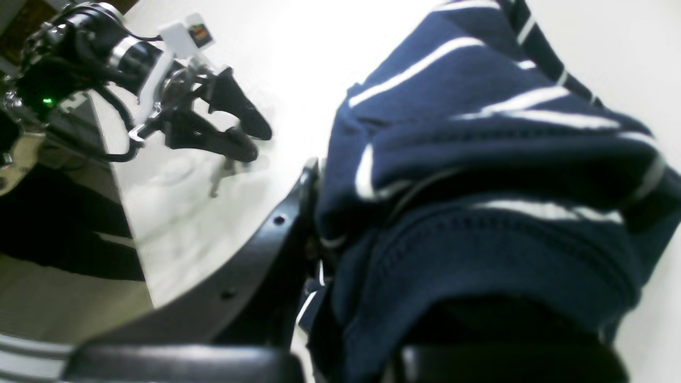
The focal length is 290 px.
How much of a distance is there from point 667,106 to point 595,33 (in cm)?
9.5

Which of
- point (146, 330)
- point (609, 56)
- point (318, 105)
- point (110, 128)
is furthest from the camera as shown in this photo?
point (110, 128)

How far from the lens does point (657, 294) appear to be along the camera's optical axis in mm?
190

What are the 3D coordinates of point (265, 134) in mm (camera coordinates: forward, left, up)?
(374, 97, 74)

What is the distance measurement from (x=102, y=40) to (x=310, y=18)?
272 millimetres

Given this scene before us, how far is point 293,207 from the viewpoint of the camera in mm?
91

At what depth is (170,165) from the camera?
0.443 m

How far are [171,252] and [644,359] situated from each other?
0.456 metres

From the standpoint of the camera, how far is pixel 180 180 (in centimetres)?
42.1

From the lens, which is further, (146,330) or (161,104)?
(161,104)

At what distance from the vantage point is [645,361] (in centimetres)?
18.0

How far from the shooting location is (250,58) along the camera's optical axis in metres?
0.467

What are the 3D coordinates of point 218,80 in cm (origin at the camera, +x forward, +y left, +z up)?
(31.2, 13.1, 12.0)

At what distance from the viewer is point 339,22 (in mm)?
415

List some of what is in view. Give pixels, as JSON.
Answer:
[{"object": "T-shirt", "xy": [479, 214]}]

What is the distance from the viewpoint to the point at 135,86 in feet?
1.007

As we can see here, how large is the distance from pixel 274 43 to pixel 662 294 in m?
0.514

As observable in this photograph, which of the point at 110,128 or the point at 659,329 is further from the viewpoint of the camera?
the point at 110,128
